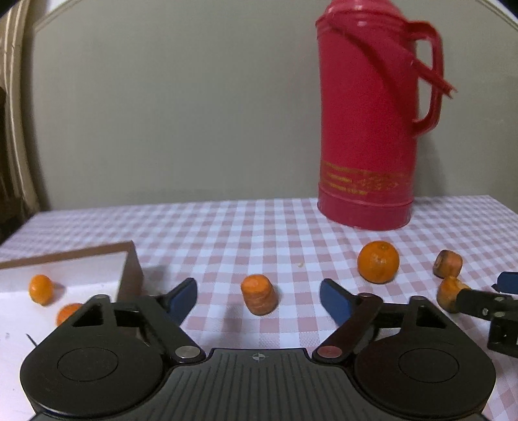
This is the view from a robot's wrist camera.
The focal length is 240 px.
For it to be horizontally centred in the picture, the shallow brown-edged white box near column 128, row 259 would have to travel to the right.
The photo shows the shallow brown-edged white box near column 128, row 259, relative to the tall red thermos jug, on the left.
Moving the orange carrot chunk over to the tall red thermos jug requires a horizontal shift in the frame to the right.
Looking at the image, the tall red thermos jug is positioned relative to the shallow brown-edged white box near column 128, row 259 in this vertical direction: up.
Considering only the image's vertical axis, the way the tall red thermos jug lies from the orange carrot chunk is up.
